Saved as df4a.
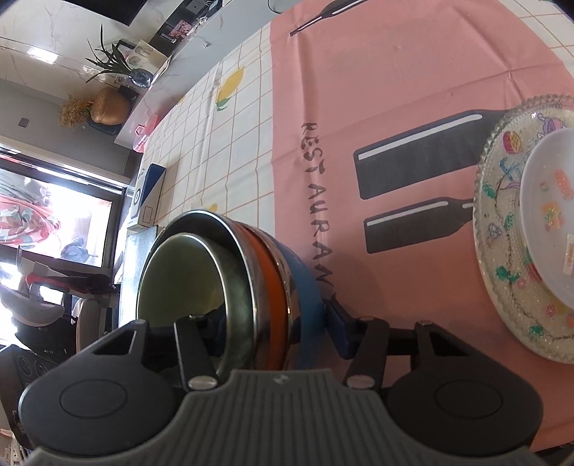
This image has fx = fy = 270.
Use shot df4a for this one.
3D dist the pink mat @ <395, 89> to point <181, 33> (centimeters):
175.9
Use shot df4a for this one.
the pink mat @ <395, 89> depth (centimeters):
17.2
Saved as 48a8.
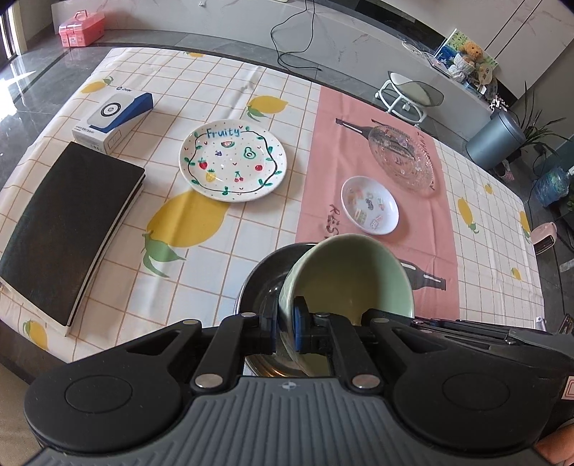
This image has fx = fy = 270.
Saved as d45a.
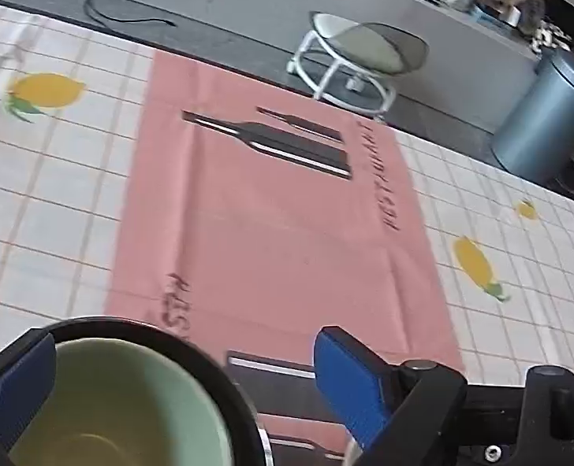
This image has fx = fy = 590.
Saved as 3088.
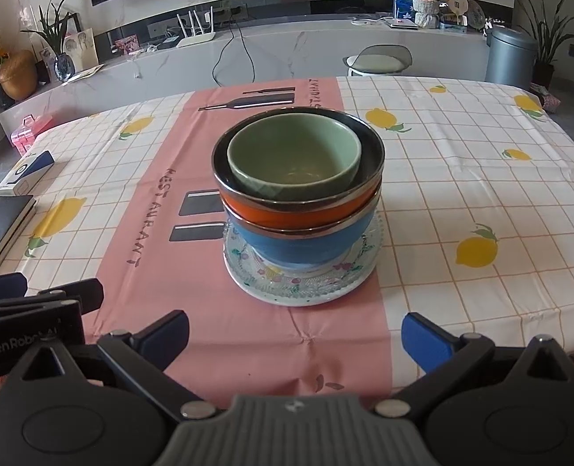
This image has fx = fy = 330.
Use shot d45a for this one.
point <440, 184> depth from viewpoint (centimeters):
63.9
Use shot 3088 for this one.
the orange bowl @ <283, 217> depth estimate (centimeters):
20.5
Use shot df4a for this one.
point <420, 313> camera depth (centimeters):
13.5
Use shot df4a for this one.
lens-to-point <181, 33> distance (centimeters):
122.7
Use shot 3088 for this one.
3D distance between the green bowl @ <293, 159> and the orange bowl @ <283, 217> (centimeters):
8.0
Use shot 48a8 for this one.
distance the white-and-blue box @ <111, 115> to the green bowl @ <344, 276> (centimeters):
36.6
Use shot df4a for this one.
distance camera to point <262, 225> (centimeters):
23.7
